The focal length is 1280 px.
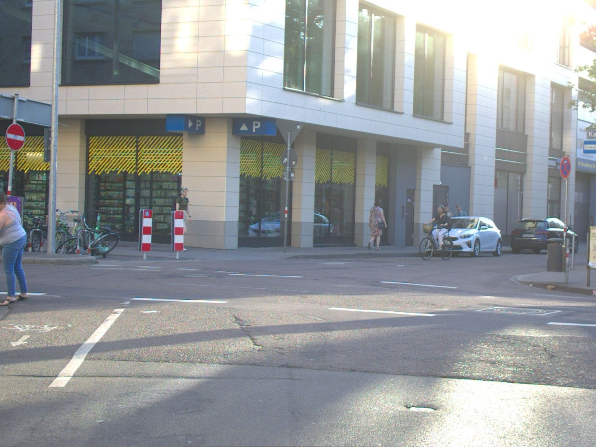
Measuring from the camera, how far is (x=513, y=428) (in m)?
9.13

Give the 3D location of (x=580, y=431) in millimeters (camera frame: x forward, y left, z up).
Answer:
(9021, -1992, -1457)

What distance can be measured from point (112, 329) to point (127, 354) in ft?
7.50

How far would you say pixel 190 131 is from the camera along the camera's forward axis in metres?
36.3

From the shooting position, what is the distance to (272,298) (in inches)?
744

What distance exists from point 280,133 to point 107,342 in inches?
928

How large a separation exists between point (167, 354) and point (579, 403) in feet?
13.3

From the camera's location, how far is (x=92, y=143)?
129 ft

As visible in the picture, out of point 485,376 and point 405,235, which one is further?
point 405,235

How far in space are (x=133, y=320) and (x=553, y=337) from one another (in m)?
5.06

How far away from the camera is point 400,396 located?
414 inches

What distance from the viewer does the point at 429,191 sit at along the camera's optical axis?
49.8m

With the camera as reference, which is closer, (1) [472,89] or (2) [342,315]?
(2) [342,315]

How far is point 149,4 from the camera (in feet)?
209

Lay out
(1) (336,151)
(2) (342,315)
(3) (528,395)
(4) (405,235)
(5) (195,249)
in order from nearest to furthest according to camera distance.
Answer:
(3) (528,395) < (2) (342,315) < (5) (195,249) < (1) (336,151) < (4) (405,235)

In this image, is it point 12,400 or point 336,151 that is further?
point 336,151

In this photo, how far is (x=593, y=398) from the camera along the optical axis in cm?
1077

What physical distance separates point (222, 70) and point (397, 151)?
1375cm

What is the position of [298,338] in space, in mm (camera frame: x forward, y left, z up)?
(13844, -8, -1241)

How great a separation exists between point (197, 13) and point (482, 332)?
887 inches

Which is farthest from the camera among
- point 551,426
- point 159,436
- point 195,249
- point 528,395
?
point 195,249

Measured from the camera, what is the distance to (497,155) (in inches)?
2211

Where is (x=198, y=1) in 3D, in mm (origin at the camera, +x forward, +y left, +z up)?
(35879, 2801, 6209)
